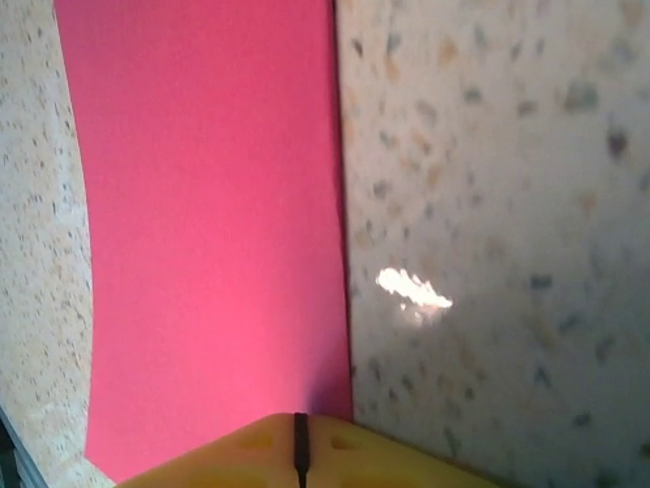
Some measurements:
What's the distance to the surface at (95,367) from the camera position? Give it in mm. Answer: 166 mm
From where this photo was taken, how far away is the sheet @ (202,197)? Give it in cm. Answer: 9.9 cm
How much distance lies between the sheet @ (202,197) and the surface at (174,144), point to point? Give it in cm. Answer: 1.3 cm
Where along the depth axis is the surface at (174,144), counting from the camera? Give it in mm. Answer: 102 mm
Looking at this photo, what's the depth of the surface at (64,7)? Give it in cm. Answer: 12.3 cm
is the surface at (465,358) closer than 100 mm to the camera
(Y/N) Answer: Y
